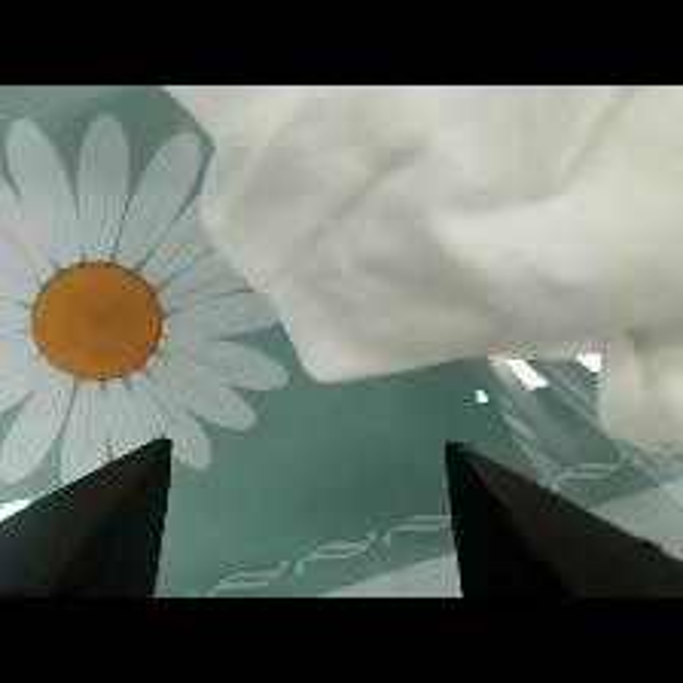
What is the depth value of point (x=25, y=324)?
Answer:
22.2 cm
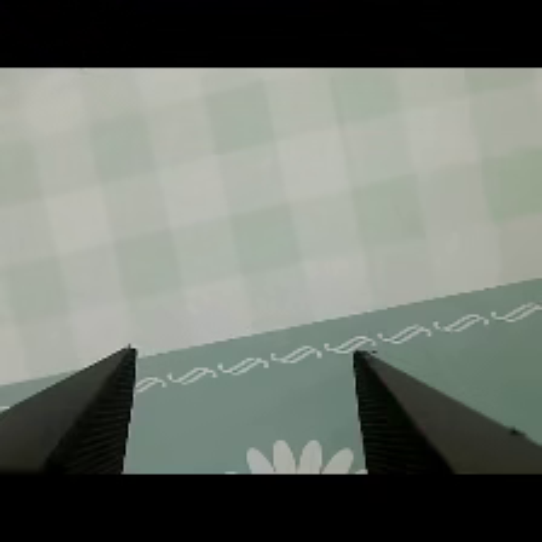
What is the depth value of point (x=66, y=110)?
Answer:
38.4 cm
